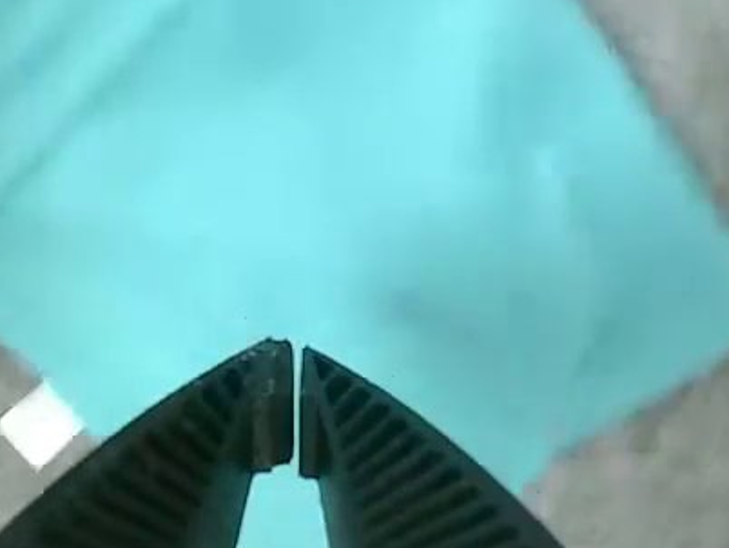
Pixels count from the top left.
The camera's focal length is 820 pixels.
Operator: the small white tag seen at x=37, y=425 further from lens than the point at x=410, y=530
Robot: yes
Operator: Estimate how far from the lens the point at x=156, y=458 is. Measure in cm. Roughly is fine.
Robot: 10
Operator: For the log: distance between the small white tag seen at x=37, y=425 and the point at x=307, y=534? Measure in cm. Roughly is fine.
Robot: 8
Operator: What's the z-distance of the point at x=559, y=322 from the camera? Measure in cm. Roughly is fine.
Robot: 20
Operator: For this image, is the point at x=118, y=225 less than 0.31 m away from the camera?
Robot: yes
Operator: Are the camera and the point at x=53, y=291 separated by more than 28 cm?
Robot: no
